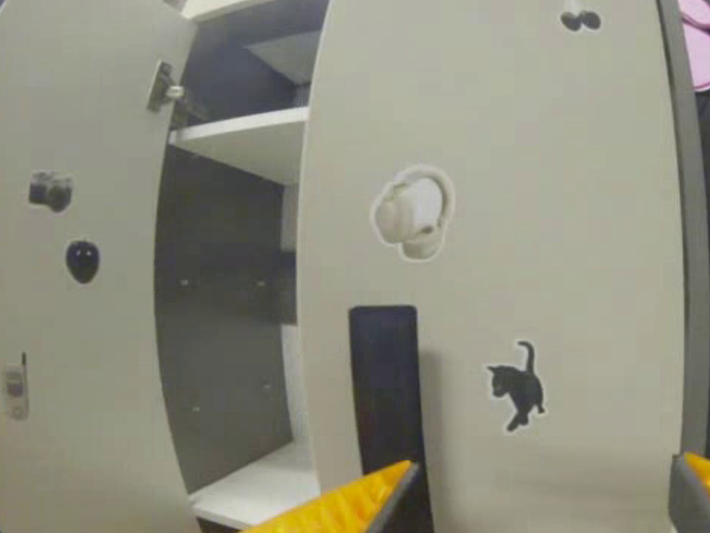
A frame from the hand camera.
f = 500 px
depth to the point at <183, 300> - 0.521 meters.
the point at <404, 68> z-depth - 0.253 meters.
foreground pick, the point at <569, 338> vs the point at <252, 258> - The point at <569, 338>.
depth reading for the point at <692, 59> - 0.567 meters.
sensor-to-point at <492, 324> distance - 0.258 meters.
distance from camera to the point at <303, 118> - 0.429 meters.
